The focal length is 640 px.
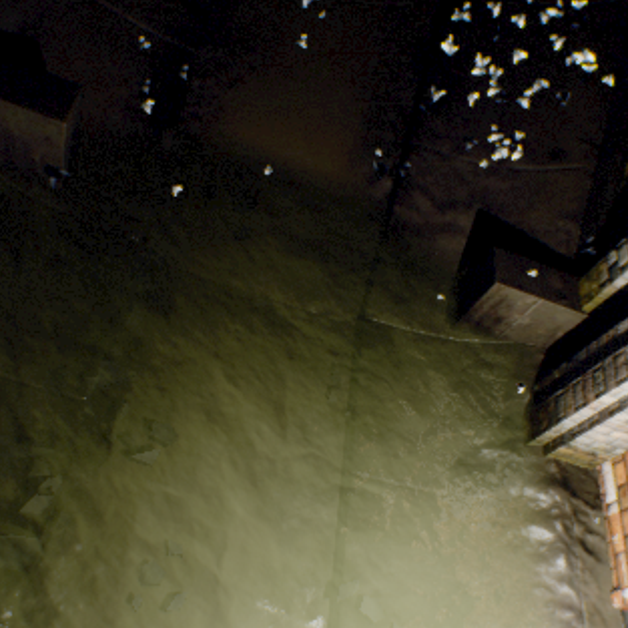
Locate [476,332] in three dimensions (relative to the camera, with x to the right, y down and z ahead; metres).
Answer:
(1.17, 0.15, 4.67)

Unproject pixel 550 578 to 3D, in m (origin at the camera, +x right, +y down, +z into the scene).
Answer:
(1.40, 1.58, 3.67)

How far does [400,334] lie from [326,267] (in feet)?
2.41

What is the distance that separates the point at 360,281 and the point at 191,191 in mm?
1382

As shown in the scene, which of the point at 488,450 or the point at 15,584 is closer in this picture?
the point at 15,584

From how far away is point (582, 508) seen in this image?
4009 mm

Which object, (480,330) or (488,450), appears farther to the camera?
(480,330)

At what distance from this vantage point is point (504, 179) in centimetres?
514

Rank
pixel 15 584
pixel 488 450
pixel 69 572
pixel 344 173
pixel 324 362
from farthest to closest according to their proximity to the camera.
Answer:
pixel 344 173 > pixel 324 362 > pixel 488 450 > pixel 69 572 > pixel 15 584

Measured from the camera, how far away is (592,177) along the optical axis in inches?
200

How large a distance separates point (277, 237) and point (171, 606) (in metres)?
2.66

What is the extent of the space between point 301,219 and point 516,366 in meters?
1.89

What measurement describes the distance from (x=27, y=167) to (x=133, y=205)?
705 millimetres

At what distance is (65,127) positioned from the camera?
3.68 metres

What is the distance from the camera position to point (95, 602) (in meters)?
3.10

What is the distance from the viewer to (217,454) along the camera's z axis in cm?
383

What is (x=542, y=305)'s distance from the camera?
439 cm

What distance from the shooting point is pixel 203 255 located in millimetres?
4601

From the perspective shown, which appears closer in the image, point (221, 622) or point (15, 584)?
point (15, 584)

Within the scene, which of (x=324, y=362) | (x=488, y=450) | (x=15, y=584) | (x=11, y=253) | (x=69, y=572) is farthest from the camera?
(x=324, y=362)

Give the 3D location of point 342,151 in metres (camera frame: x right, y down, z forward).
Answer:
(0.21, -1.19, 5.02)

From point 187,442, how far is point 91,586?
3.25 ft

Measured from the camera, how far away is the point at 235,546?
139 inches
